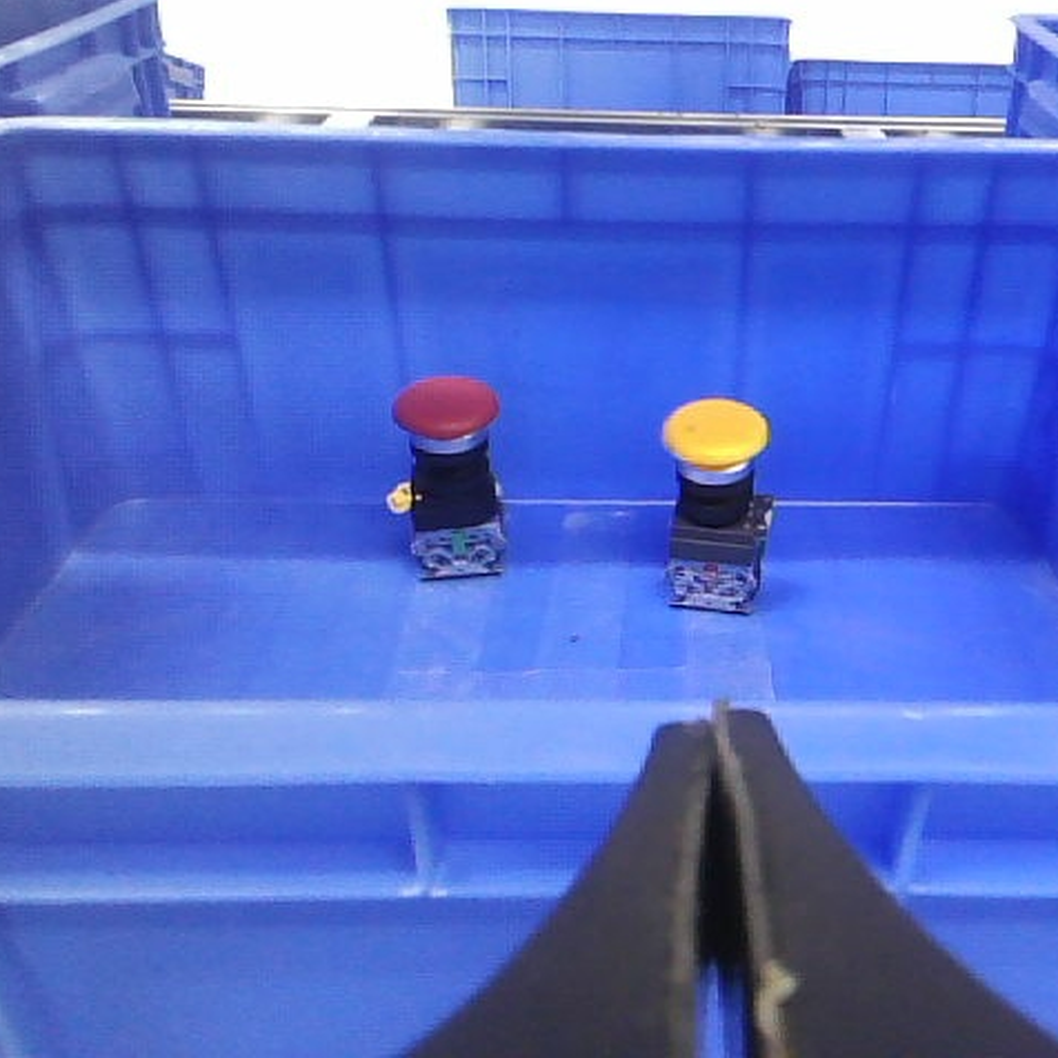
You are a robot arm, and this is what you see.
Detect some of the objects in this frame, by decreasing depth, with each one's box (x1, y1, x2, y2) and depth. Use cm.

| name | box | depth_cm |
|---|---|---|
| blue plastic bin | [787, 60, 1011, 118] | 171.7 |
| blue plastic bin | [449, 9, 789, 113] | 138.7 |
| red push button | [393, 376, 500, 440] | 40.4 |
| yellow push button | [662, 398, 769, 471] | 39.0 |

